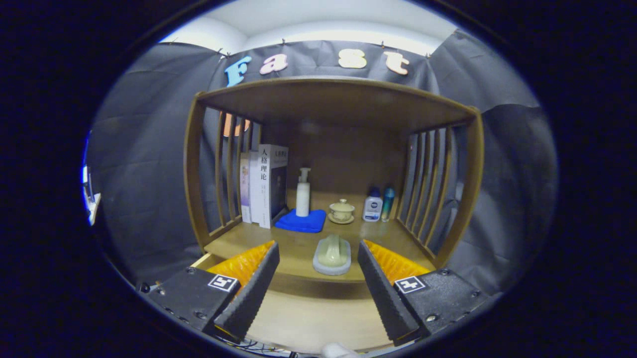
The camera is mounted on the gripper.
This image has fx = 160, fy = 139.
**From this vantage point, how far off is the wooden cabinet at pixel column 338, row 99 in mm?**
271 millimeters

